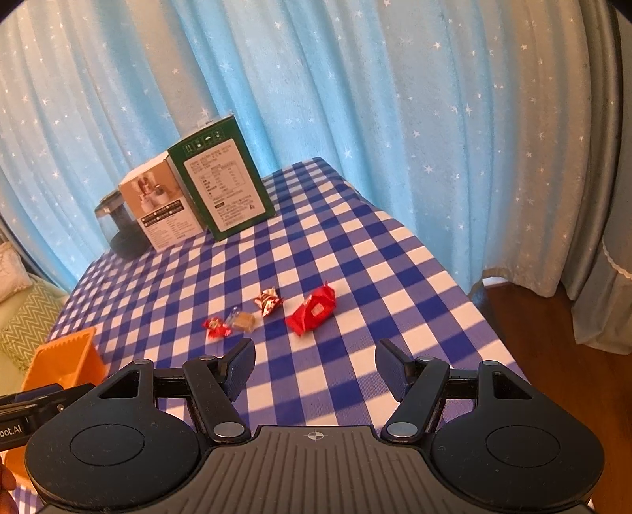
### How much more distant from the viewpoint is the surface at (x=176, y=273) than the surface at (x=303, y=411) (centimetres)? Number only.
24.9

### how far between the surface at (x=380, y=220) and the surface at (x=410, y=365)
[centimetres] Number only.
36.5

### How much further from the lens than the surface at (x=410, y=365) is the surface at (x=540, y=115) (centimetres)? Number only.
52.8

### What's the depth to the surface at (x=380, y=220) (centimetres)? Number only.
43.3

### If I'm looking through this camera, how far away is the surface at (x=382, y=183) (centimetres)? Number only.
83.0

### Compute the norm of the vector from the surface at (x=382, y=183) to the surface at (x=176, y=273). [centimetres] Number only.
61.9

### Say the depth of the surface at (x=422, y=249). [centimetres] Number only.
36.3

